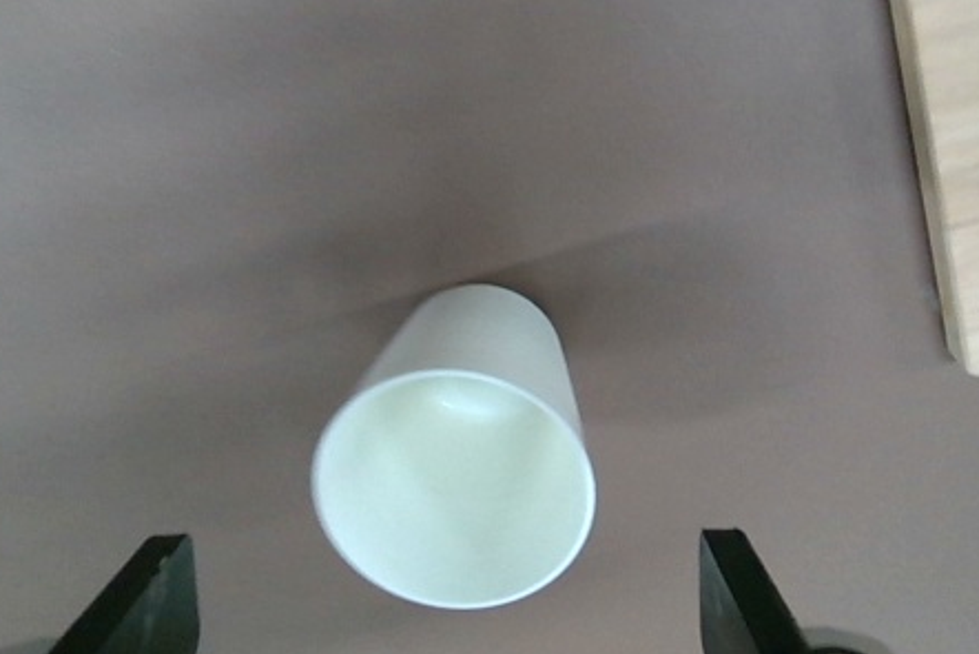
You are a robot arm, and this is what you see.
Input: What forward advance puts the fingertips level with the cup?
[A] 17 cm
[B] 12 cm
Output: B
Input: aligned with the cup within 2 cm?
[A] Yes
[B] No
Output: B
